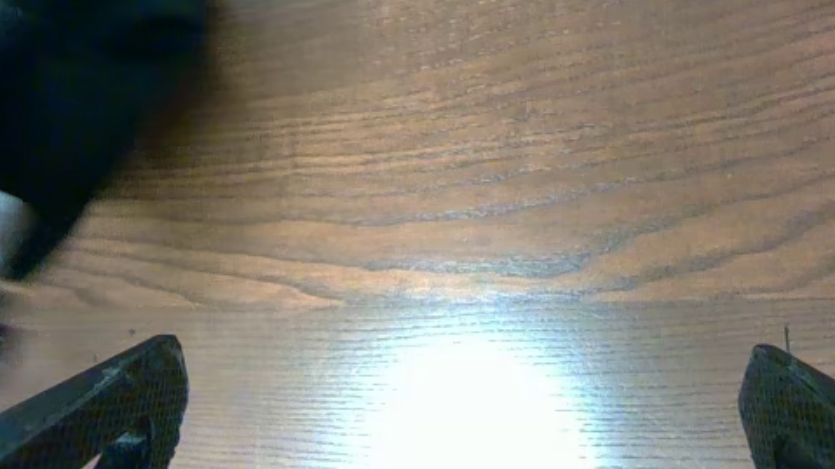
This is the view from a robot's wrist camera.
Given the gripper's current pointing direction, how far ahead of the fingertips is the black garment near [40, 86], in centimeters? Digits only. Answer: 20.2
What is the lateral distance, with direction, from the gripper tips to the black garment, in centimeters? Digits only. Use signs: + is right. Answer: -21.4
